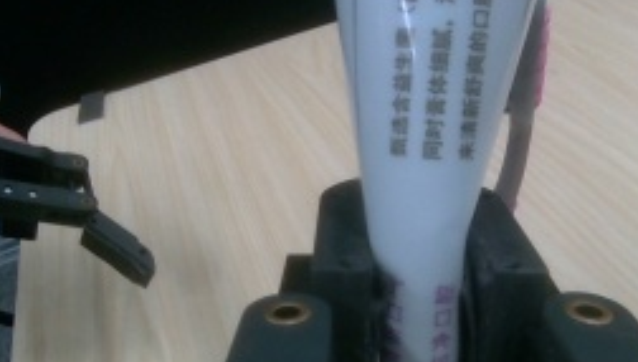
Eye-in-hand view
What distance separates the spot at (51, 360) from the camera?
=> That's 11.5 in.
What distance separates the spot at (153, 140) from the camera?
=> That's 16.8 in.
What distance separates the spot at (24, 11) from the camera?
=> That's 27.2 in.
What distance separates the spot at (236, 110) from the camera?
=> That's 17.2 in.
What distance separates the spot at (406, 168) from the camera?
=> That's 2.8 in.
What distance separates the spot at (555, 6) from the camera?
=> That's 18.9 in.
